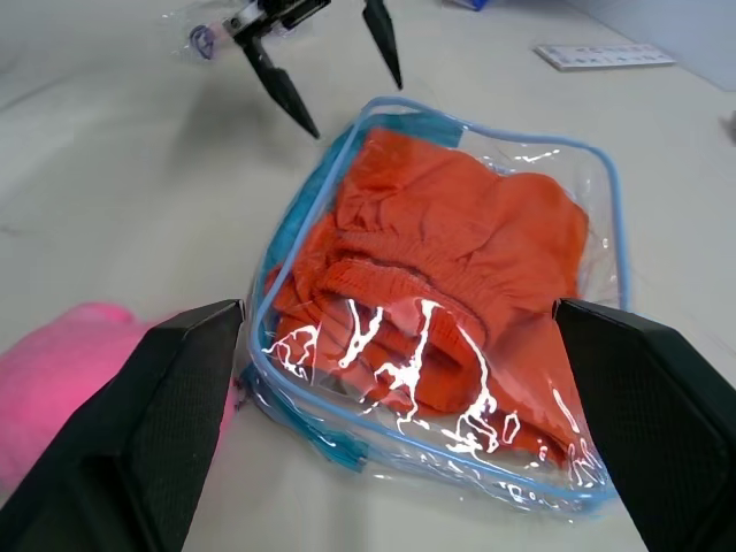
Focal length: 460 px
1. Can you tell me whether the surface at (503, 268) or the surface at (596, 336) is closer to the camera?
the surface at (596, 336)
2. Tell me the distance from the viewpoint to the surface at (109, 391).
6.2 cm
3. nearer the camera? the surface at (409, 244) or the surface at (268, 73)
the surface at (409, 244)
